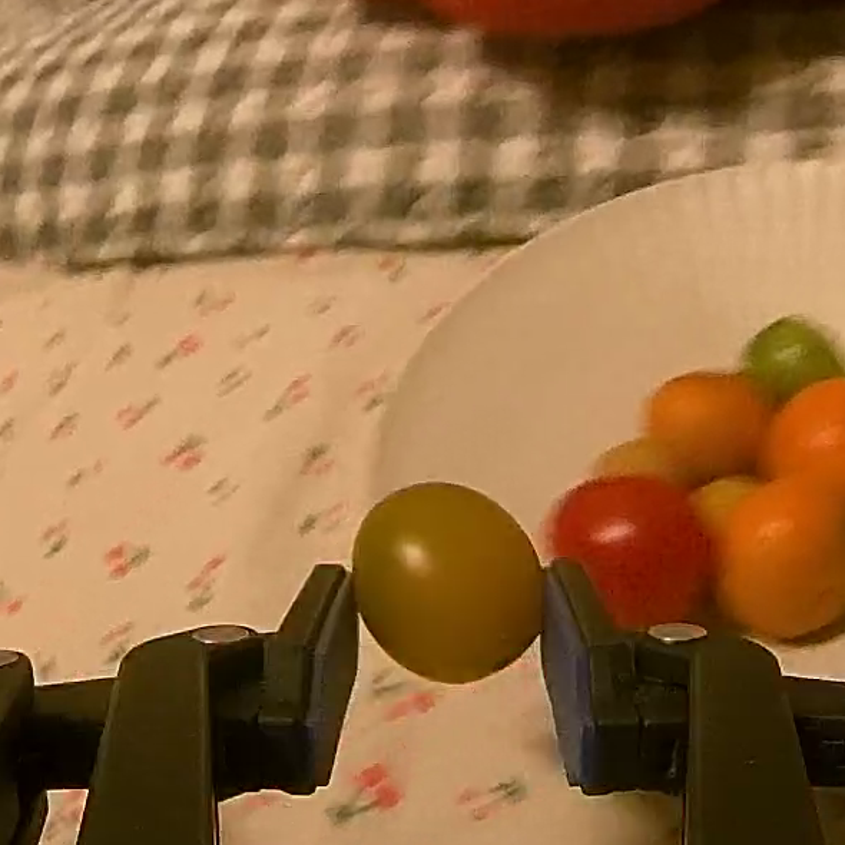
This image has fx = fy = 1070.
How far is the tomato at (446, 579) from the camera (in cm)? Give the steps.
True size ~ 2.6 cm
Opposite edges: (446, 483), (446, 683)
Size in pixels = 683 - 483 = 200 px
Depth = focal length * true size / size in pixels = 1070 * 2.6 / 200 = 13.9 cm
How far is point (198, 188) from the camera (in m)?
0.450
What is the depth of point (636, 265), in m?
0.327
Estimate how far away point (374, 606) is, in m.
0.133
